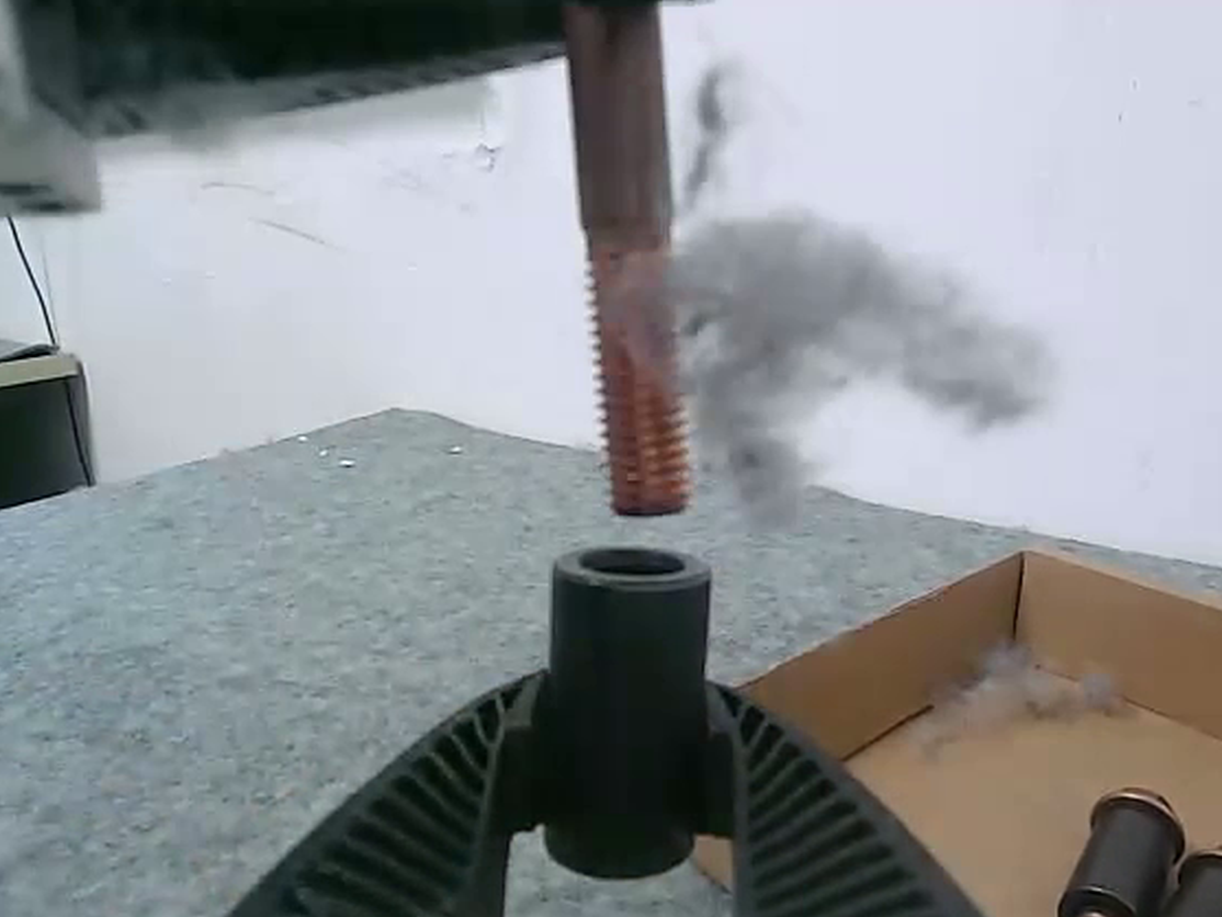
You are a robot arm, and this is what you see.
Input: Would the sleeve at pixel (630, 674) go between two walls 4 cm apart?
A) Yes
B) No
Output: A) Yes
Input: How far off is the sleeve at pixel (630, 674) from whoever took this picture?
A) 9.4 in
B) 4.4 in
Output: B) 4.4 in
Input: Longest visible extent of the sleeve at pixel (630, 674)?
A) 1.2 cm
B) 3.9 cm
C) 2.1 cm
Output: B) 3.9 cm
